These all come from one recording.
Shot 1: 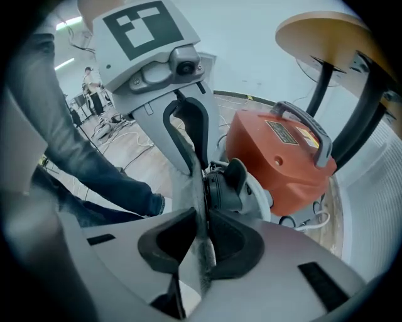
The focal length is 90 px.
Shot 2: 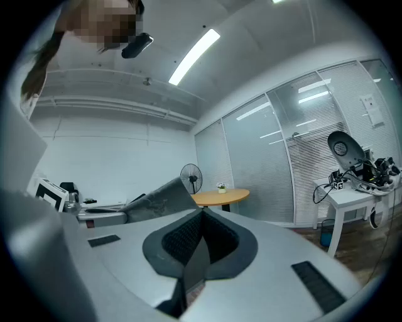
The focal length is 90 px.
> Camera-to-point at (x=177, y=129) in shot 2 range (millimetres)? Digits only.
2819
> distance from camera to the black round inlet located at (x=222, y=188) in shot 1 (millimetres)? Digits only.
116
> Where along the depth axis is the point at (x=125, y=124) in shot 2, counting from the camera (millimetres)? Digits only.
1875
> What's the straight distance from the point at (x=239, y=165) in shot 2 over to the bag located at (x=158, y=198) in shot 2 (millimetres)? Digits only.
1820
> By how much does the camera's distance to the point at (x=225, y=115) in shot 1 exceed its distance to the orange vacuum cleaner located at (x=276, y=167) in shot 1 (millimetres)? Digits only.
957
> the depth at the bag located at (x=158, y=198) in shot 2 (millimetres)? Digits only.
197
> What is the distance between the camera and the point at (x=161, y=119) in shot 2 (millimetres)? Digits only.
2545
